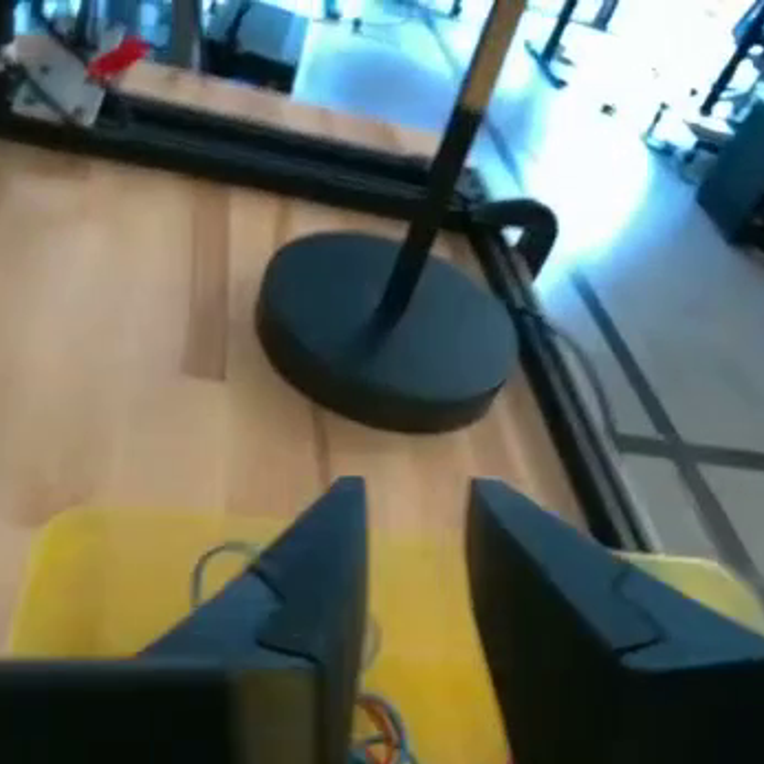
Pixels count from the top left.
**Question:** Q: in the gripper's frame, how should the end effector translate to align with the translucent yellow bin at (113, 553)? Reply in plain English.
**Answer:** Aligning the claw with the translucent yellow bin in the gripper frame takes 0.088 metres to the left and 0.070 metres down.

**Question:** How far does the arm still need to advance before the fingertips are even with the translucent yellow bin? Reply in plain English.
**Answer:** The fingertips would come level with the translucent yellow bin after a forward move of 0.096 metres.

